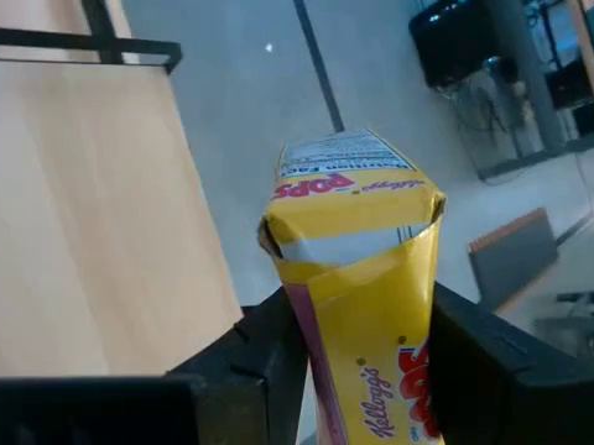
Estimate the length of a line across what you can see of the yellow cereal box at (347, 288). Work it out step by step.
Physical size ≈ 2.9 cm
Edge pixels: (282, 288), (433, 288)
Apparent size = 433 - 282 = 151 px
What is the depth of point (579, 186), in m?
4.105
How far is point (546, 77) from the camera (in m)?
2.384
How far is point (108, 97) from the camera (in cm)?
30.5
